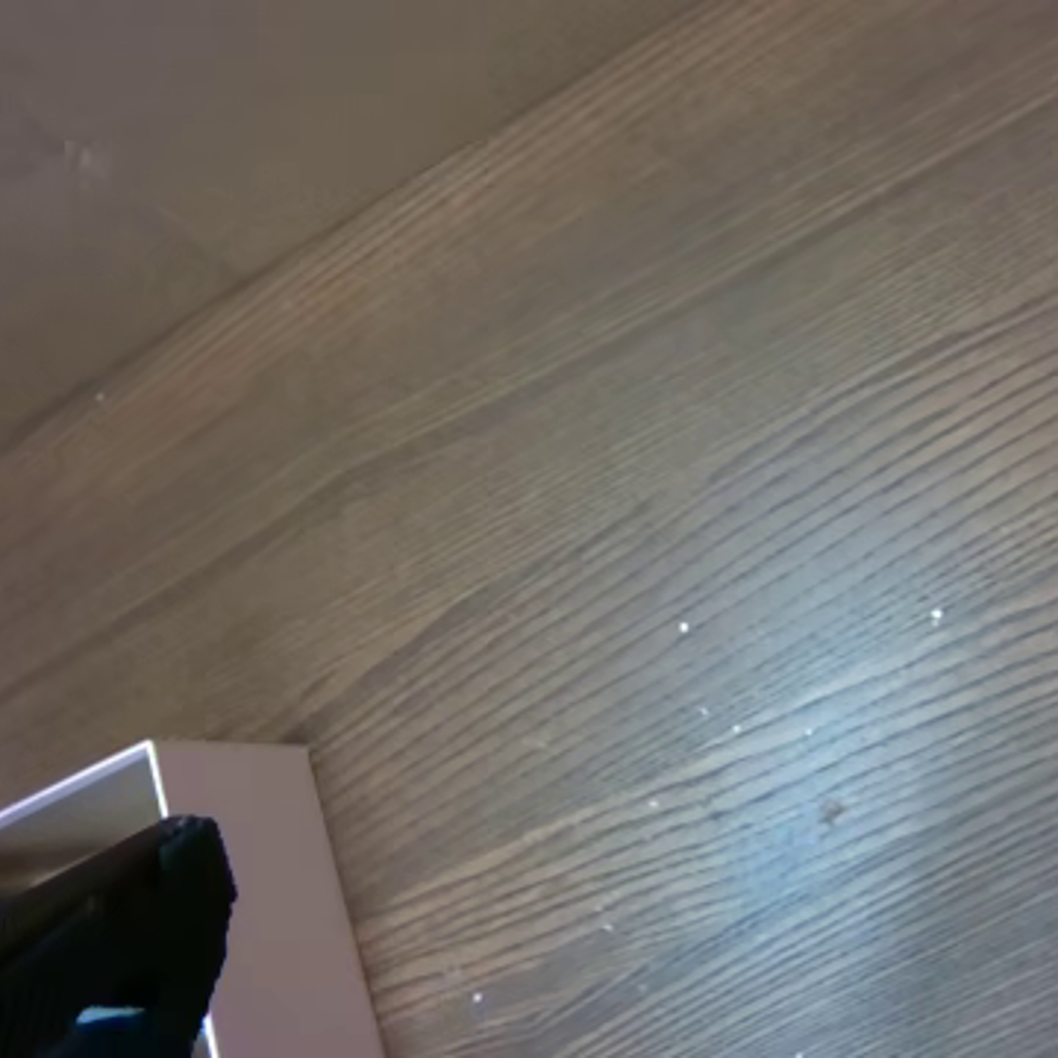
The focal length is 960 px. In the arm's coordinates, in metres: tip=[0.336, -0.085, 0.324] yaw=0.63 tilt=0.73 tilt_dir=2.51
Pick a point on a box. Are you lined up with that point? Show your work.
Box: at (295, 1012)
Spot straight below the gripper: (876, 801)
Gap right in the picture ≈ -0.240 m
Gap up in the picture ≈ -0.087 m
Picture right, in the arm's axes = (cos(yaw), sin(yaw)) = (cos(0.63), sin(0.63)) = (0.808, 0.589)
Picture up, in the arm's axes = (-sin(yaw), cos(yaw)) = (-0.589, 0.808)
Move = gap right * picture right + gap up * picture up = -0.240 * (0.808, 0.589) + (-0.087) * (-0.589, 0.808) = (-0.143, -0.212) m
New position = tip + move = (0.336, -0.085) + (-0.143, -0.212) = (0.193, -0.297) m
Length of the move = sqrt((-0.143)^2 + (-0.212)^2) = 0.256 m
Lined up (within 0.02 m)? 0.256 >= 0.02, so no
